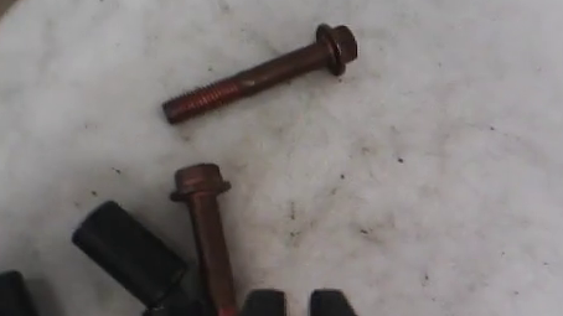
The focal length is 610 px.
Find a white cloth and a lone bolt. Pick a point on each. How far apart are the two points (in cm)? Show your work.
White cloth: at (484, 139), depth ≈ 23.8 cm
Lone bolt: at (259, 78), depth ≈ 22.0 cm
Offset in the image plane ≈ 8.9 cm
Depth offset = 23.8 - 22.0 = 1.8 cm
Straight-line distance = √(offset in the image plane² + depth offset²) = √(8.9² + 1.8²) = 9.1 cm
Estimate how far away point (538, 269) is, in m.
0.226
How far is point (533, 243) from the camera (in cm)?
22.9
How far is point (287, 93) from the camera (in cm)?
23.0
